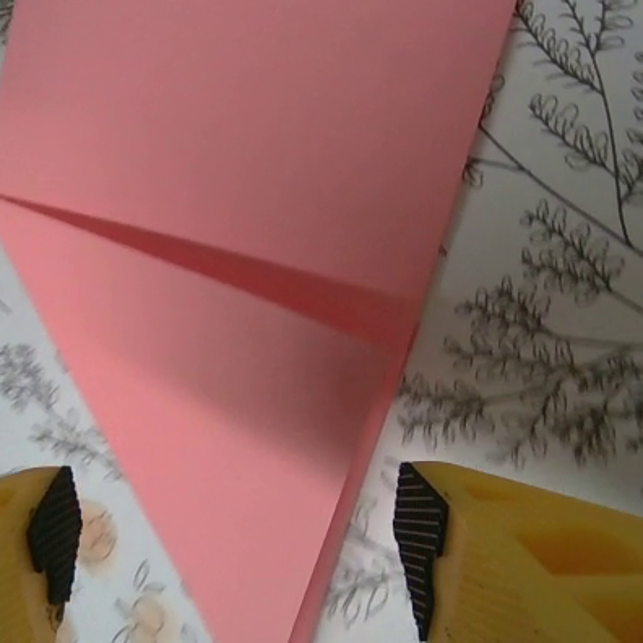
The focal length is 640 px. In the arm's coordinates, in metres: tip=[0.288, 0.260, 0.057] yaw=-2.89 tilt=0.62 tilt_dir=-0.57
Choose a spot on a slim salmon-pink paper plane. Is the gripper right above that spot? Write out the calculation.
Slim salmon-pink paper plane: pixel (252, 54)
Going straight down, the gripper lands at: (327, 422)
Error right in the picture ~ -0.014 m
Error up in the picture ~ 0.079 m
Picture right, in the arm's axes = (cos(yaw), sin(yaw)) = (cos(-2.89), sin(-2.89)) = (-0.969, -0.249)
Picture up, in the arm's axes = (-sin(yaw), cos(yaw)) = (0.249, -0.969)
Move = error right * picture right + error up * picture up = -0.014 * (-0.969, -0.249) + 0.079 * (0.249, -0.969) = (0.033, -0.073) m
Target = tip + move = (0.288, 0.260) + (0.033, -0.073) = (0.321, 0.187) m
Length of the move = sqrt(0.033**2 + (-0.073)**2) = 0.080 m
Lined up (within 0.02 m)? 0.080 >= 0.02, so no
